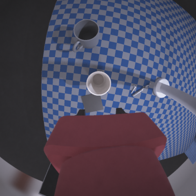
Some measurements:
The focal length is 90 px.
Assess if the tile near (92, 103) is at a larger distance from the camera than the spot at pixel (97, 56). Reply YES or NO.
YES
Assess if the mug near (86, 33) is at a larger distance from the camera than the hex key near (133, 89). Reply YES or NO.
NO
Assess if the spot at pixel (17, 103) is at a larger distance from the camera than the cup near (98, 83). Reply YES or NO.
YES
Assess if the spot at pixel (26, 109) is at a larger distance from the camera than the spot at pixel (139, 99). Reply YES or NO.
YES
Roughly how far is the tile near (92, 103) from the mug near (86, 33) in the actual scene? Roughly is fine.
It's about 11 inches.
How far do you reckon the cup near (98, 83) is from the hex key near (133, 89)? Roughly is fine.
I get 6 inches.
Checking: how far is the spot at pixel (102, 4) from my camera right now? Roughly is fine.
Maybe 9 inches.
